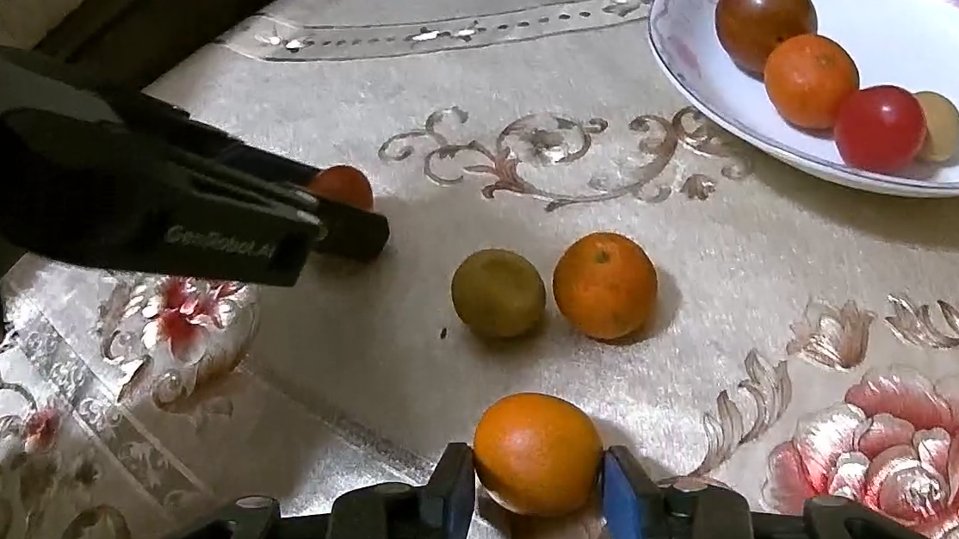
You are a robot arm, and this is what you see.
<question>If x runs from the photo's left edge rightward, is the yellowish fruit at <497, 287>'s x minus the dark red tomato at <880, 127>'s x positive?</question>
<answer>no</answer>
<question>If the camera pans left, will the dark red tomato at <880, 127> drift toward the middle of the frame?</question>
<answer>no</answer>
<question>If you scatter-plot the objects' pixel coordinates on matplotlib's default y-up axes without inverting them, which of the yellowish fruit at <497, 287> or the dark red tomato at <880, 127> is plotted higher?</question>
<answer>the yellowish fruit</answer>
